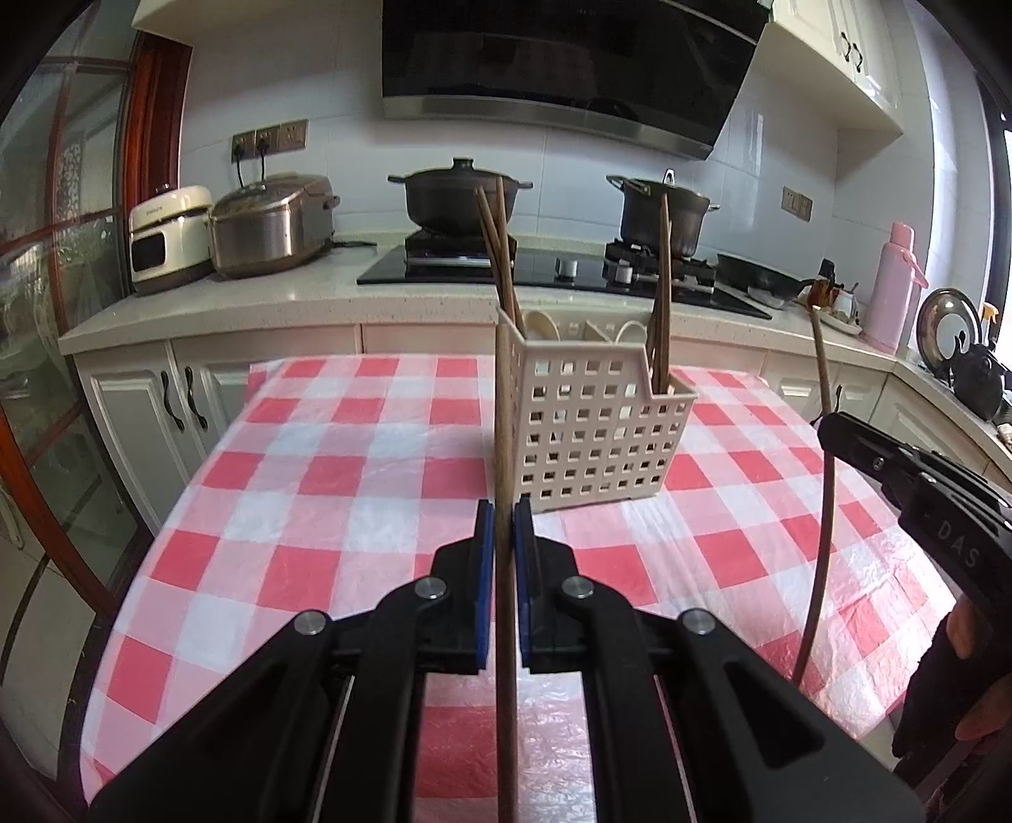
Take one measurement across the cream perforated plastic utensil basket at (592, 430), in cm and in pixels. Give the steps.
True span ≈ 15.9 cm
Edges: (593, 311), (609, 500)
Span in the image = √((609 − 593)² + (500 − 311)²) = 190 px
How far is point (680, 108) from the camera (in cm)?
71.1
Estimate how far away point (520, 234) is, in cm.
102.8
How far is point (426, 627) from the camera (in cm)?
6.8
